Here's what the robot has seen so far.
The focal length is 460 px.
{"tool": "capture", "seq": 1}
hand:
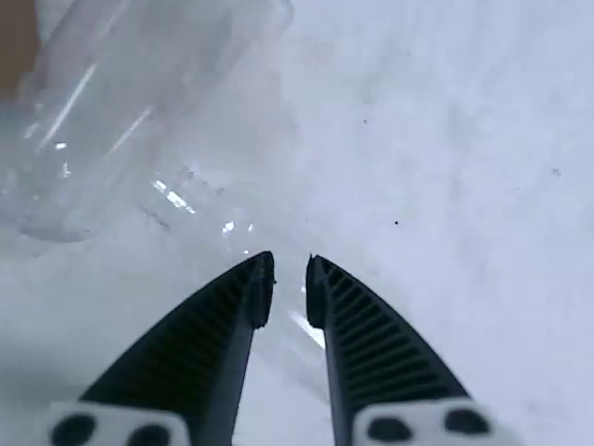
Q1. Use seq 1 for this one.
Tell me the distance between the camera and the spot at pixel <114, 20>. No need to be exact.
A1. ~14 centimeters

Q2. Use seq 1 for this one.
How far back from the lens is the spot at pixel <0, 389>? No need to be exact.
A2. ~20 centimeters

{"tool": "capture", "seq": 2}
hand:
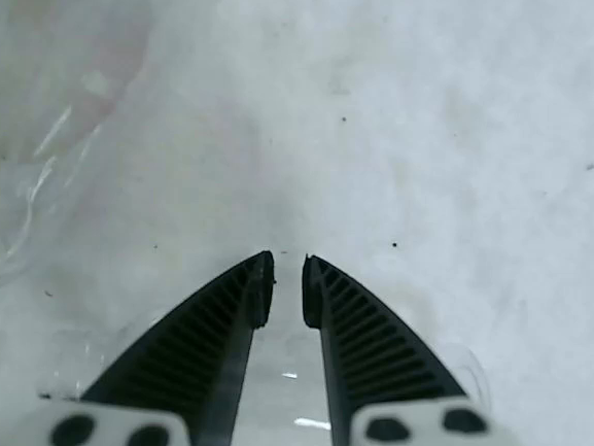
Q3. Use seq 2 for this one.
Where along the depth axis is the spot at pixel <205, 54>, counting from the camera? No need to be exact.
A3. ~12 centimeters

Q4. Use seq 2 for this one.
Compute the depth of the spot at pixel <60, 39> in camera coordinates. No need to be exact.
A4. ~12 centimeters

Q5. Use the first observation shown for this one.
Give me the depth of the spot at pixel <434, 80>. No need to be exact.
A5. ~15 centimeters

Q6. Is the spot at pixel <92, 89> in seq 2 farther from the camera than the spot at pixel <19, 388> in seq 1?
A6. no

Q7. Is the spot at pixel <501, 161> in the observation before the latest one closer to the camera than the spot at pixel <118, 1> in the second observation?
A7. no

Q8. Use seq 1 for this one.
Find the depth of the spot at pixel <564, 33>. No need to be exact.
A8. ~14 centimeters

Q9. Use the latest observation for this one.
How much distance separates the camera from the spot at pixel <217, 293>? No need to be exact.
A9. ~12 centimeters

